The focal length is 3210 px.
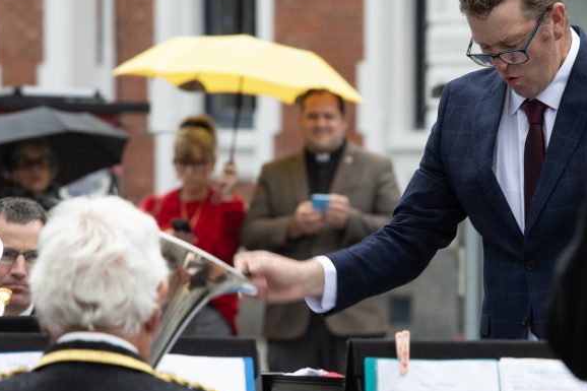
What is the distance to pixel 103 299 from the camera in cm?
597

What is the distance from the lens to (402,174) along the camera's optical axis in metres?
27.8

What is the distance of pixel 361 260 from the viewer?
27.7ft

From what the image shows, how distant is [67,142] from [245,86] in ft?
4.04

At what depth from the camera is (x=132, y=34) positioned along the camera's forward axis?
101ft

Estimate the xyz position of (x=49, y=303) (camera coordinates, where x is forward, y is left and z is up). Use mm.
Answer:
(6010, 457, -202)

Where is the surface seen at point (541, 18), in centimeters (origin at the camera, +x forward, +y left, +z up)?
(813, -63, 45)

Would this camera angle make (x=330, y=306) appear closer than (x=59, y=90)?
Yes

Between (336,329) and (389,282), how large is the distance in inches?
274

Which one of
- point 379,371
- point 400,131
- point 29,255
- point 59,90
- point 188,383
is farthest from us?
point 400,131

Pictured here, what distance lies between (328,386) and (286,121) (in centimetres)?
2107

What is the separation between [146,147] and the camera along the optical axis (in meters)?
30.0

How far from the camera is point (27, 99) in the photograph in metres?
20.1

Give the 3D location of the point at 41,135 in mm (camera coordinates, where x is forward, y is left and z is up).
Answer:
(16343, 1285, 305)

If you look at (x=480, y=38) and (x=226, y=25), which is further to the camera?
(x=226, y=25)

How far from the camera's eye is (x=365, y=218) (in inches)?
616

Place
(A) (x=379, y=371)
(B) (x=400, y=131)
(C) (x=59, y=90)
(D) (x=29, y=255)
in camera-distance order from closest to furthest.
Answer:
1. (A) (x=379, y=371)
2. (D) (x=29, y=255)
3. (C) (x=59, y=90)
4. (B) (x=400, y=131)

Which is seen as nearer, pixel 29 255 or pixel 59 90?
pixel 29 255

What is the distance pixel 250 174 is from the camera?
95.8ft

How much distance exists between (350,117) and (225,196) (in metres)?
10.9

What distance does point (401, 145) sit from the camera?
27.7m

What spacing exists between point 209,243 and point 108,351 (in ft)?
34.3

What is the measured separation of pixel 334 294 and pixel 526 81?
2.44ft
